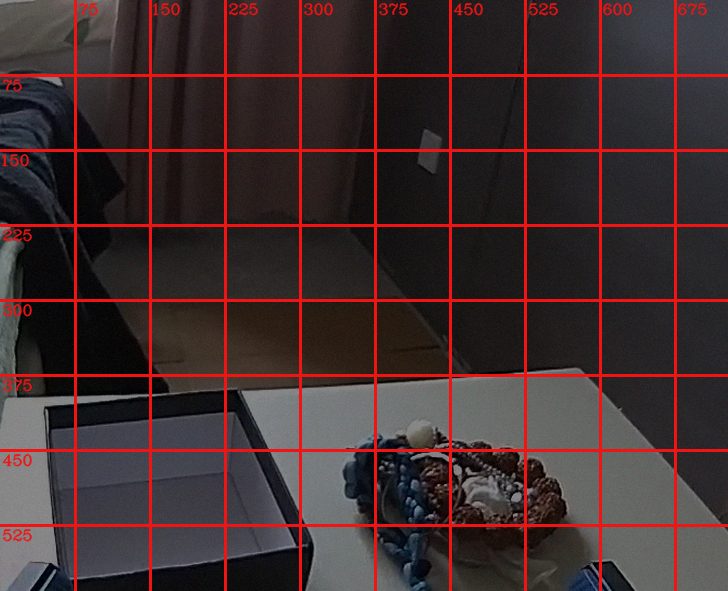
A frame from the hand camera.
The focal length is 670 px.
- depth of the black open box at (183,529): 310 millimetres
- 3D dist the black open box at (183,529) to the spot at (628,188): 823 millimetres
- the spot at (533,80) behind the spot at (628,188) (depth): 201 millimetres
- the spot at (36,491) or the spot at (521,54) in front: The spot at (36,491)
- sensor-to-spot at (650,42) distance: 854 millimetres
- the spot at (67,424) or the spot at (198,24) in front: The spot at (67,424)
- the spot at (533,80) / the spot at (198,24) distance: 803 millimetres
